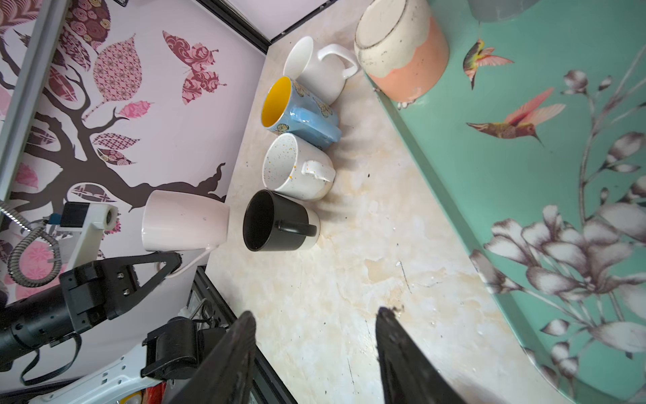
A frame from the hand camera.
Gripper needs to go left or right to reach the pink mug @ (185, 220)?
Left
Where is the black mug @ (276, 223) left-right relative to the gripper fingers, and how far?
Left 4.8 cm
Determine the axial distance between the fingertips and the pink mug @ (185, 220).
19.4 cm
find the forward offset of the black mug @ (276, 223) from the fingertips along the tool axis
19.9 cm
